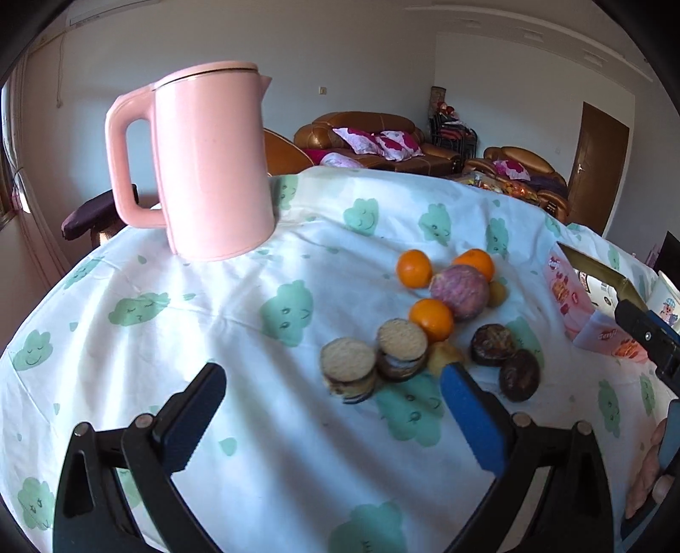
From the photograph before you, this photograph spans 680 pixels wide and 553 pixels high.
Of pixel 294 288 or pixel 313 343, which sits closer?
pixel 313 343

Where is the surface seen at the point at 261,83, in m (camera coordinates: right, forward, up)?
(-0.077, 0.208, 0.226)

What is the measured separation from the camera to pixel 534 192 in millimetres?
2301

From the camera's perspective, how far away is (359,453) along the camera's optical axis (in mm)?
126

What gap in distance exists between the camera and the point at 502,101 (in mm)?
2570

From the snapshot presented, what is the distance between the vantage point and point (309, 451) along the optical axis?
0.411 feet

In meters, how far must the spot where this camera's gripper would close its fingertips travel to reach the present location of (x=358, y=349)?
0.025

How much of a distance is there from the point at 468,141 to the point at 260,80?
420.3 centimetres

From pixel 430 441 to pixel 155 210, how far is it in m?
0.343

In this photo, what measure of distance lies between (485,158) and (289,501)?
423.5 cm

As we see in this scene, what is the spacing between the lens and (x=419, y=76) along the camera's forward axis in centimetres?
289.5

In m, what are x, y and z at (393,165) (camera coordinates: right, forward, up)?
(0.564, 2.155, 1.159)

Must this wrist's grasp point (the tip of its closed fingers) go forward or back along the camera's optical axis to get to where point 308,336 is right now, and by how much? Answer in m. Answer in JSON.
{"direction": "forward", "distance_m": 0.059}

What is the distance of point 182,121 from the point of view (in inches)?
6.89

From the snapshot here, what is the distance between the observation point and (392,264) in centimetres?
26.7

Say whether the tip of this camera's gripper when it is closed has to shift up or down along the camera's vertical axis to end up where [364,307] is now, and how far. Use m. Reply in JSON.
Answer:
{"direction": "up", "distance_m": 0.021}

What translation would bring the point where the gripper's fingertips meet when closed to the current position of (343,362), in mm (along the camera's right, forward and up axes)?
(7, 15, -6)

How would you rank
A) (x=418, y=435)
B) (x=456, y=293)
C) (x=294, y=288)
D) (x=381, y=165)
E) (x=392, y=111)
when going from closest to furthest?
(x=418, y=435) < (x=456, y=293) < (x=294, y=288) < (x=381, y=165) < (x=392, y=111)

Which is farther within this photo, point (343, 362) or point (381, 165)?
point (381, 165)

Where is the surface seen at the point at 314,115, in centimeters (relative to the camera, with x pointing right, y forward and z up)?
(-19.0, 230.3, 186.2)

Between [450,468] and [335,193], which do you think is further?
[335,193]

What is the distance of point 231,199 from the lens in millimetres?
248

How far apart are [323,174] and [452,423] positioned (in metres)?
0.326

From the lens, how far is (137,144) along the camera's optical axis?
1345mm

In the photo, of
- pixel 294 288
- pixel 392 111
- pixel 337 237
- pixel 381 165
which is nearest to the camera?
pixel 294 288

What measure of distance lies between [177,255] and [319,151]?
4.431ft

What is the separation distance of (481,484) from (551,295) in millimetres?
255
